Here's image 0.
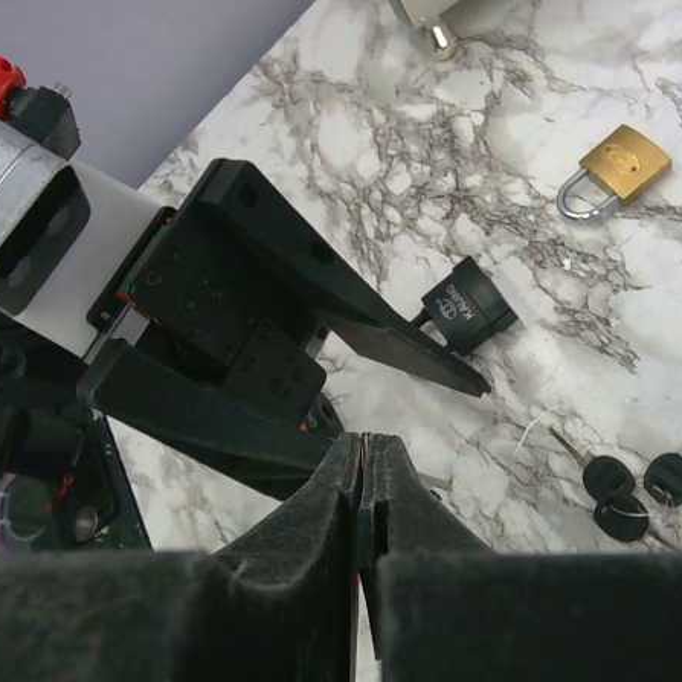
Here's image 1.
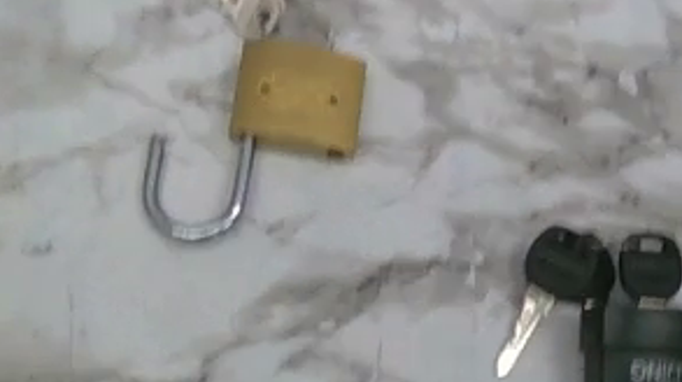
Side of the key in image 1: right.
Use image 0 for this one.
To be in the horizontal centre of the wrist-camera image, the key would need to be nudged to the left.
